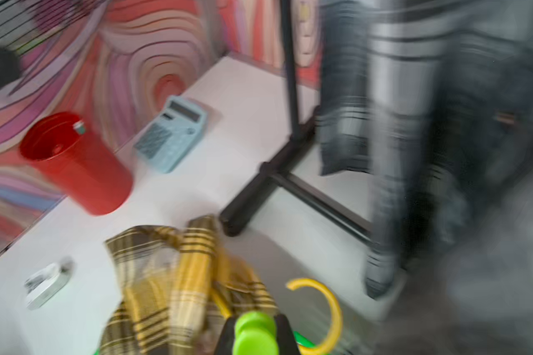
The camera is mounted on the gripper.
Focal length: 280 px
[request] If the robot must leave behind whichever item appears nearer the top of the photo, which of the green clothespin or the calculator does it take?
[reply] the green clothespin
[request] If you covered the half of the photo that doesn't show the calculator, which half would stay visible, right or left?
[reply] left
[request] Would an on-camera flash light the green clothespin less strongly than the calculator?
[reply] no
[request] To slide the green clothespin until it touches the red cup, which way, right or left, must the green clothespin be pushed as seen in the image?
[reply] left
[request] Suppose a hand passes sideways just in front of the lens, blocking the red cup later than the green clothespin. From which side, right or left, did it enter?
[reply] right
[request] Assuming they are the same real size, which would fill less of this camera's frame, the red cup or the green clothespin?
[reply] the red cup
